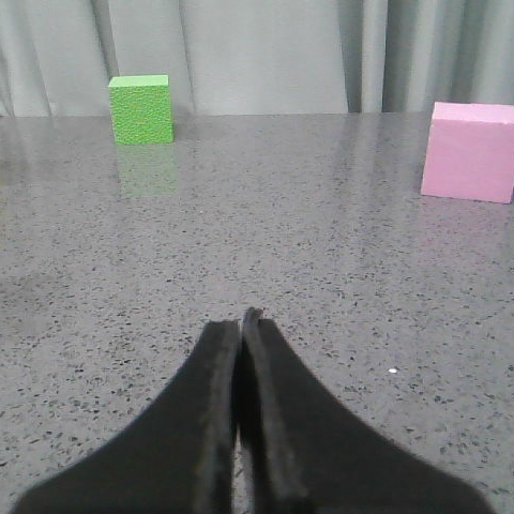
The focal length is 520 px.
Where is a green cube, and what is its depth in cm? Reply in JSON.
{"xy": [138, 99], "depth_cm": 53.6}
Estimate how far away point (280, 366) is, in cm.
9.6
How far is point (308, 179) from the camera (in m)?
0.449
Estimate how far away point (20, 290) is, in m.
0.294
